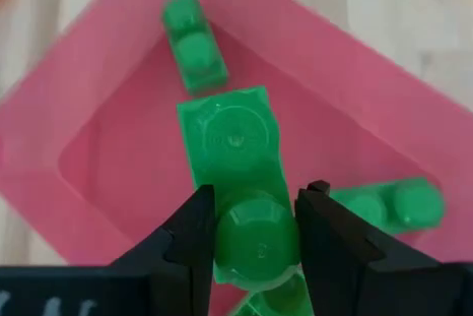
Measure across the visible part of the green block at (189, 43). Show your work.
Actual size ≈ 2.8 cm
Edges: (173, 50), (212, 36)
Size in pixels = √((212 - 173)² + (50 - 36)²) = 41 px
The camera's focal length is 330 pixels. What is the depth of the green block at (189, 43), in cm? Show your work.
Depth = focal length · actual size / size in pixels = 330 · 2.8 / 41 = 22.5 cm
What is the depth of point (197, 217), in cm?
7.9
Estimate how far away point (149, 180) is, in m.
0.236
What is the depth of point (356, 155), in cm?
22.3
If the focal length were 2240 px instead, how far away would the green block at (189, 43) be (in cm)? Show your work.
Depth = focal length · actual size / size in pixels = 2240 · 2.8 / 41 = 153.0 cm
